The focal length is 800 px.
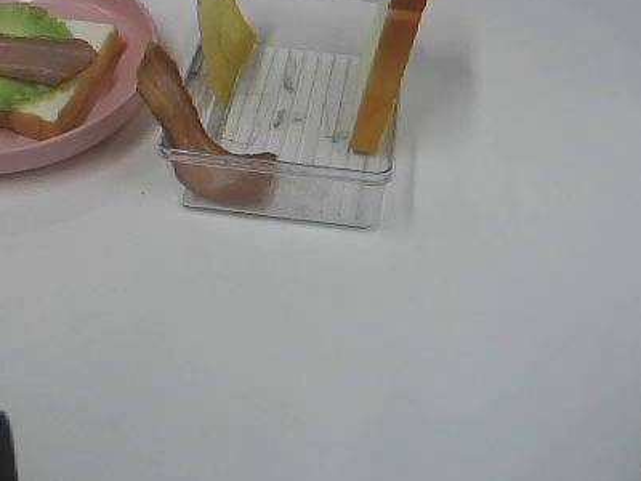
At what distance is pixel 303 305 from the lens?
439mm

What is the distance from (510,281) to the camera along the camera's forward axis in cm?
45.6

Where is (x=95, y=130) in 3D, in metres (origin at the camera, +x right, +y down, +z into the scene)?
(-0.137, -0.067, 0.493)

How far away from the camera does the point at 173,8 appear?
624mm

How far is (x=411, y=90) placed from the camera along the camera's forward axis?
56.9 centimetres

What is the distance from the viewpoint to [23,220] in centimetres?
47.3

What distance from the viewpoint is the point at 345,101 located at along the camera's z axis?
555 millimetres

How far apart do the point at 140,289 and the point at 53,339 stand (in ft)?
0.170

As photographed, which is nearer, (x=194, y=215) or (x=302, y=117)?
(x=194, y=215)

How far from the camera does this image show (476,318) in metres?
0.437

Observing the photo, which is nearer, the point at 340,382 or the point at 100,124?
the point at 340,382

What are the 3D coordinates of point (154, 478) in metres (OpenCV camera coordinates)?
(-0.076, 0.110, 0.370)

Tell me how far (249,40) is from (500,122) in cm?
18.8

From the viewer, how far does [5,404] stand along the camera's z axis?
1.289 feet

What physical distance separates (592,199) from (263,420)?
0.254 meters

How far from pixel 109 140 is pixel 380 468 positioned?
279mm

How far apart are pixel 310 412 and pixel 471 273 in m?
0.130

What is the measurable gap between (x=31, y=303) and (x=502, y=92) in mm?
345

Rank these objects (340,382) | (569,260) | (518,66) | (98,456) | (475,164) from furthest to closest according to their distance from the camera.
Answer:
(518,66) > (475,164) > (569,260) > (340,382) > (98,456)

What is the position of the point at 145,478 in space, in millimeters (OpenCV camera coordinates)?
(-81, 110, 370)

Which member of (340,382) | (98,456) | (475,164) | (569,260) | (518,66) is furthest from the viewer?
(518,66)

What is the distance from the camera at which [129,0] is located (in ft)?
1.891
